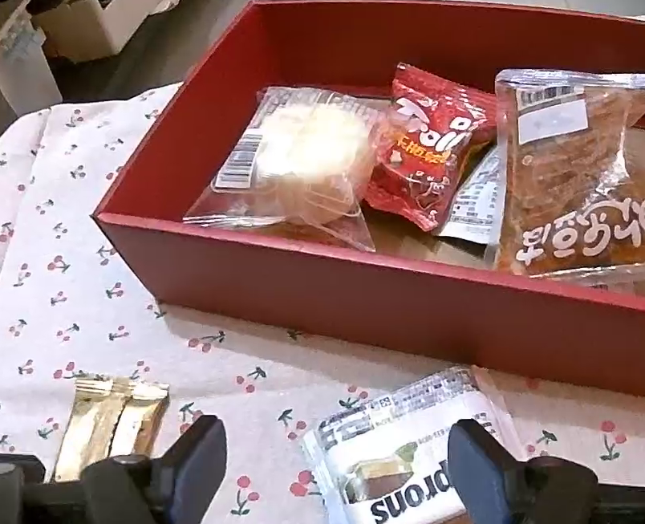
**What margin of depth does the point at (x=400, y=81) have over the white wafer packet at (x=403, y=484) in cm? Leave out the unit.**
13.2

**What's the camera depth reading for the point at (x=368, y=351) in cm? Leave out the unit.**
27.0

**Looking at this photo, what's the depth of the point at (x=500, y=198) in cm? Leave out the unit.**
27.9

